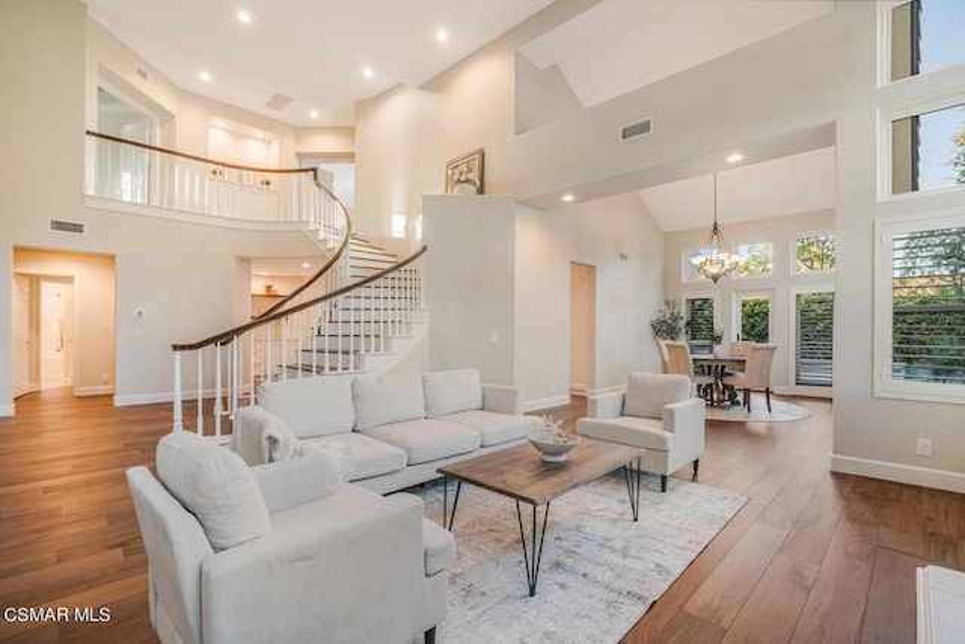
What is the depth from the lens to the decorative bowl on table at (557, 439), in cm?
265.8
